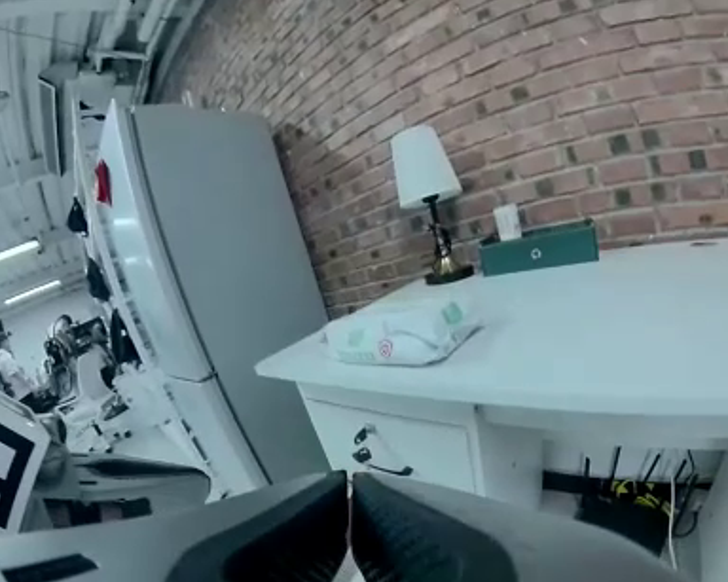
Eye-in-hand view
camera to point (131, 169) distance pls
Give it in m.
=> 0.634 m.
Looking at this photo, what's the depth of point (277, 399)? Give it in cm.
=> 91.1 cm.
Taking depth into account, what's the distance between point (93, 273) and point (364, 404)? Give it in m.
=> 1.961 m.
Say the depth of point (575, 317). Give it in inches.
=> 11.7 in.
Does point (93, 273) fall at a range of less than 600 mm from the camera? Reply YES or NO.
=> NO.
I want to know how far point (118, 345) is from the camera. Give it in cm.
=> 96.1 cm.
